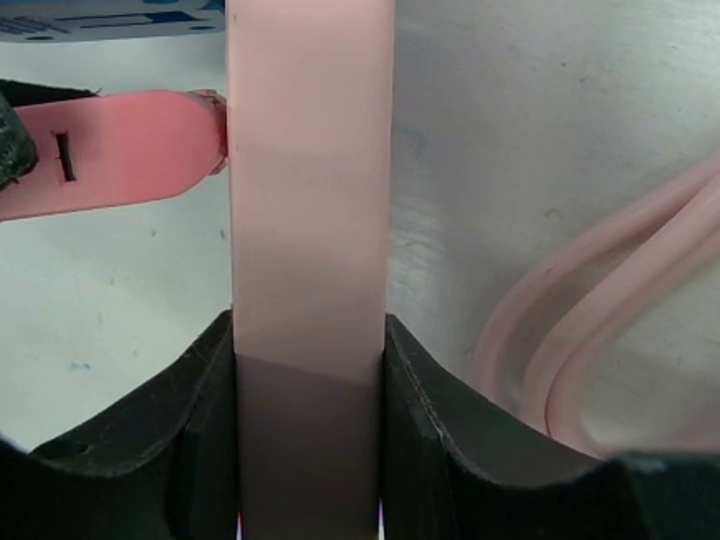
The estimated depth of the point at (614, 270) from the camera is 16.7 centimetres.
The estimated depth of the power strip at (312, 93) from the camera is 10.3 centimetres.
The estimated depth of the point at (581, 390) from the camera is 17.8 centimetres.
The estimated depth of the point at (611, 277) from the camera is 16.8 centimetres.
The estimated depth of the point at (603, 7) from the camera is 15.5 centimetres.
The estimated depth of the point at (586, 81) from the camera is 16.1 centimetres.
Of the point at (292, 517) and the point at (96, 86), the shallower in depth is the point at (292, 517).
